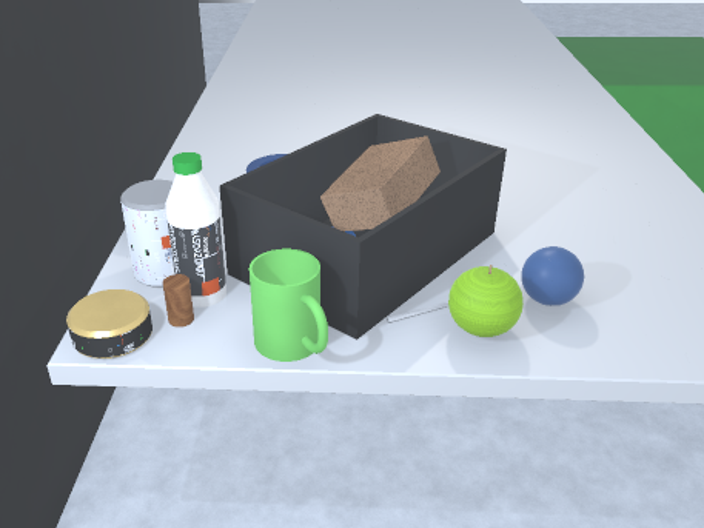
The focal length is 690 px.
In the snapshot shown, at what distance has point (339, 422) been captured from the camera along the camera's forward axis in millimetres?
1463

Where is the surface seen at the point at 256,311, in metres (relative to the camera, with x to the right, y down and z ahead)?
(-0.096, 0.048, 0.685)

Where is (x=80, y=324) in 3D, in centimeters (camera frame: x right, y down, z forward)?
(-27.7, 6.1, 69.0)

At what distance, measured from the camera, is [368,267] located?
70.2 centimetres

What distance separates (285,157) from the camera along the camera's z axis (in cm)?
84.2

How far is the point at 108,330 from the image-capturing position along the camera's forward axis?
26.87 inches

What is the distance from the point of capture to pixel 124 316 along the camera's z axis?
70.3 cm

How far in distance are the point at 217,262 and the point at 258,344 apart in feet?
0.373

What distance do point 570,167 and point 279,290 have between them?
652mm

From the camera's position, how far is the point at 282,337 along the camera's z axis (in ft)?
2.251

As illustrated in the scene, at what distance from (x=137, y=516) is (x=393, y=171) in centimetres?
84.6

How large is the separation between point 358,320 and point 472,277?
12.6 cm

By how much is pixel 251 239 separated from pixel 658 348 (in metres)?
0.449

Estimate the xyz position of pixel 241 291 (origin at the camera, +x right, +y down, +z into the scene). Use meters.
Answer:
(-0.131, 0.033, 0.807)

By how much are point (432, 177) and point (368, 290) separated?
21.6 centimetres

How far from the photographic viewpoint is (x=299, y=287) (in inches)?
25.92

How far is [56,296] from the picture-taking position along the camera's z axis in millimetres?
1202

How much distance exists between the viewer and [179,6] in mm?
2056
